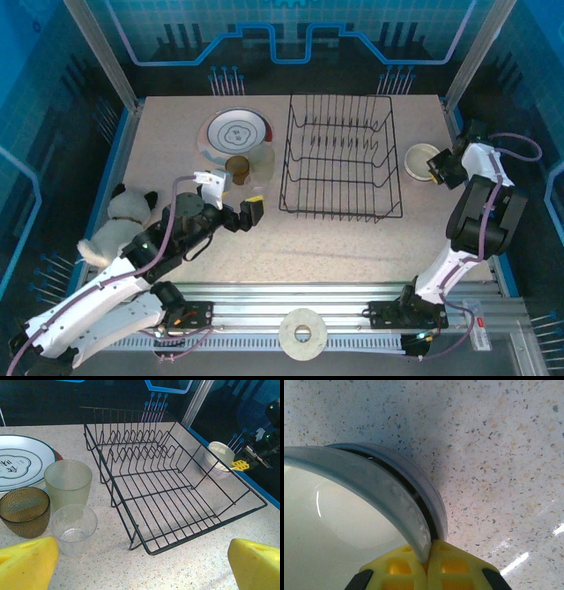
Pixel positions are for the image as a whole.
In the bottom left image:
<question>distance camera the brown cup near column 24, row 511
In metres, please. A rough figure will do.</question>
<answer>0.32 m</answer>
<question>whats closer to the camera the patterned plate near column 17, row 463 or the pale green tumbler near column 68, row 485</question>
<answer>the pale green tumbler</answer>
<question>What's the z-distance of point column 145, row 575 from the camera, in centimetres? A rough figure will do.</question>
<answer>33 cm</answer>
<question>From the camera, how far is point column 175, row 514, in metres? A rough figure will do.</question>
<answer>0.45 m</answer>
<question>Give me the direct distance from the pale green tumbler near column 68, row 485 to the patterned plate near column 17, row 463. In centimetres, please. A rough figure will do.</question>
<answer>17 cm</answer>
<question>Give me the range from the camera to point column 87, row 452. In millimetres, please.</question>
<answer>531 mm</answer>
